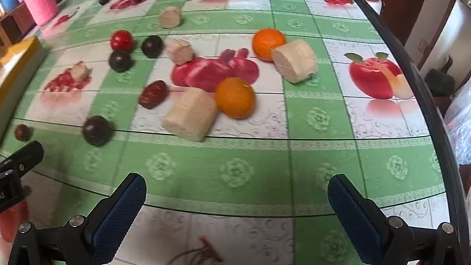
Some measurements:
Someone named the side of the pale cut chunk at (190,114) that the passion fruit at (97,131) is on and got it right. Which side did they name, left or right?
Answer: Left
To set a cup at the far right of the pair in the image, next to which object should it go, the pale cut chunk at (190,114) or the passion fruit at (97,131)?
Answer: The pale cut chunk
